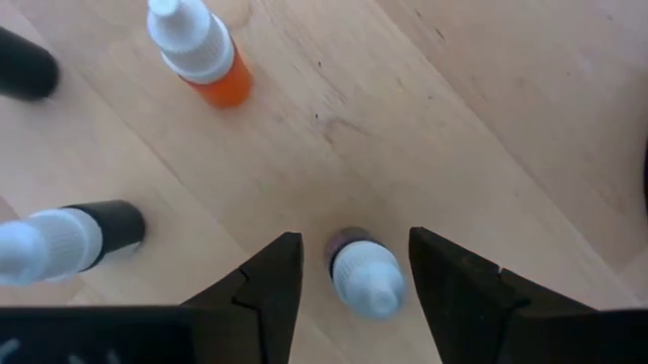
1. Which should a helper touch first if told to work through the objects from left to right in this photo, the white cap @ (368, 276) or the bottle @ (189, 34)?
the bottle
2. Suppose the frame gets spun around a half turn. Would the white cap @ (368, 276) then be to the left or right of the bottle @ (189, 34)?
left
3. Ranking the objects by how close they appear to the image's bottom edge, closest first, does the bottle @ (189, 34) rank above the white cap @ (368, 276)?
no
